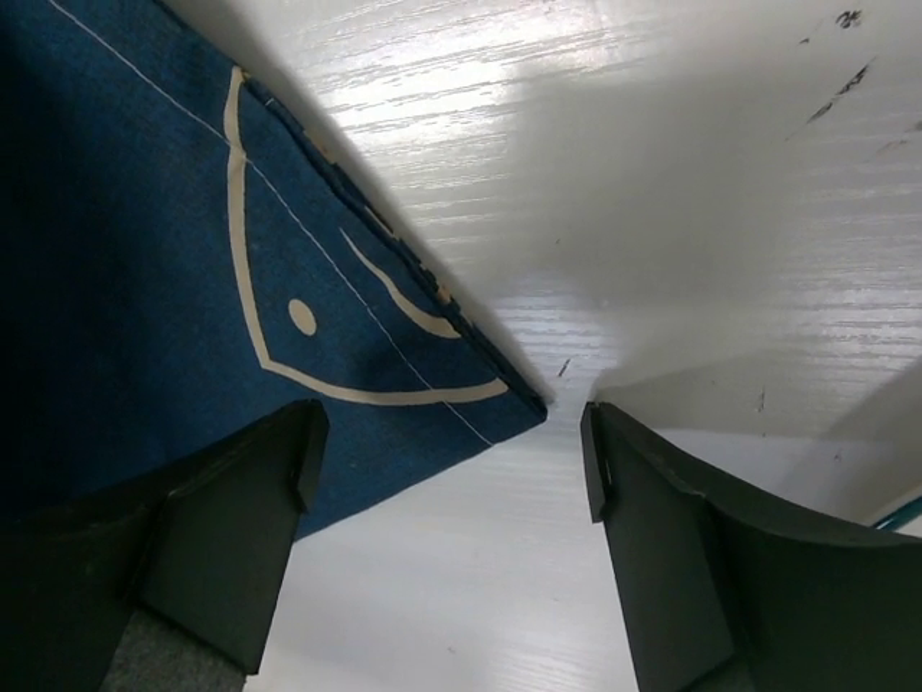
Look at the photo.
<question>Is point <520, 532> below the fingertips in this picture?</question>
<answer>yes</answer>
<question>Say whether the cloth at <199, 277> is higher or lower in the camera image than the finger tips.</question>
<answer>higher</answer>
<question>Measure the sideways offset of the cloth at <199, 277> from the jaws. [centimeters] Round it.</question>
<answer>8 to the left</answer>
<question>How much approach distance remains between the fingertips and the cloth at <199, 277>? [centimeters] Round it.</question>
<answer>4</answer>
